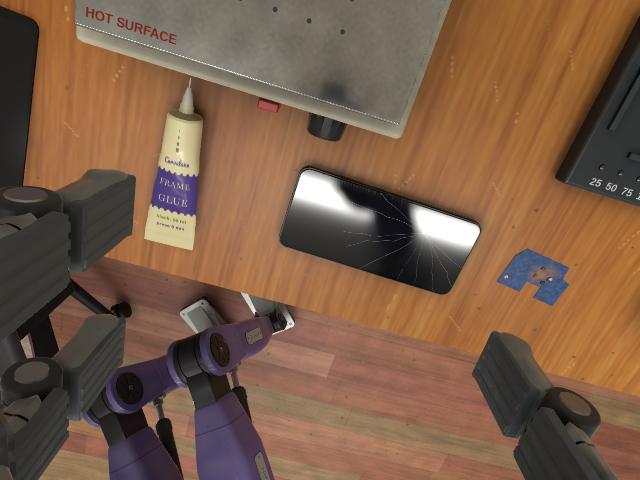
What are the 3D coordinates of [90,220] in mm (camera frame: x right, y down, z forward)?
(-59, -5, 110)

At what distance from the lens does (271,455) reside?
1539 millimetres

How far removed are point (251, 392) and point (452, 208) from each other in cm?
123.6

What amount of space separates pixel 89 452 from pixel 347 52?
1790mm

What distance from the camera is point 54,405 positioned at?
0.114 metres

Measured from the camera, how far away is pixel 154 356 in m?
1.372

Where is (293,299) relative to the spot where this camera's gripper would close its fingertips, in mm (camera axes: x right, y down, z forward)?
(-22, 30, 253)

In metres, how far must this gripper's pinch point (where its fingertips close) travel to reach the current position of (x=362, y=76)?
0.163

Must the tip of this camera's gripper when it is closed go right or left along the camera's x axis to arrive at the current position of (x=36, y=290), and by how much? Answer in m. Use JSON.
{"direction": "left", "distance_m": 0.058}

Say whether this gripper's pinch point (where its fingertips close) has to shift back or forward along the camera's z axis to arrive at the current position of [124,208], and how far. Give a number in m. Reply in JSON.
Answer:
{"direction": "back", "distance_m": 0.024}

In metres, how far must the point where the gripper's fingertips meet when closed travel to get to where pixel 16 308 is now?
0.089

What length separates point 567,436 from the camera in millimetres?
111

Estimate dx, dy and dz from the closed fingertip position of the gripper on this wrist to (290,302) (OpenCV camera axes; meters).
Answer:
(-0.025, 0.033, 0.254)

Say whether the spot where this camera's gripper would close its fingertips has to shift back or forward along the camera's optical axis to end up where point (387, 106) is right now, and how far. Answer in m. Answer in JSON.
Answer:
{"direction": "forward", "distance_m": 0.108}

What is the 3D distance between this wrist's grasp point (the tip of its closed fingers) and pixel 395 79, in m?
0.167

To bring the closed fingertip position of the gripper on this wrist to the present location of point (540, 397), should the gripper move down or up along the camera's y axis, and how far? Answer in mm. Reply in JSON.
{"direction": "down", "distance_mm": 20}

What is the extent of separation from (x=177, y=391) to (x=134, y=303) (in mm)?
354

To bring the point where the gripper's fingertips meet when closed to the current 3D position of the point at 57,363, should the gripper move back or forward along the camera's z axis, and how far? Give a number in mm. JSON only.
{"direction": "back", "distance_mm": 26}

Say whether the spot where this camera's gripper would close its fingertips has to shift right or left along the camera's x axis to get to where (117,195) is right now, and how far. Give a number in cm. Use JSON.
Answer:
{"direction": "left", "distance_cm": 5.4}

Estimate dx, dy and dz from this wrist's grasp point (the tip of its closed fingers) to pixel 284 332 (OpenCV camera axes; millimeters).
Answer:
(-108, 262, 1175)
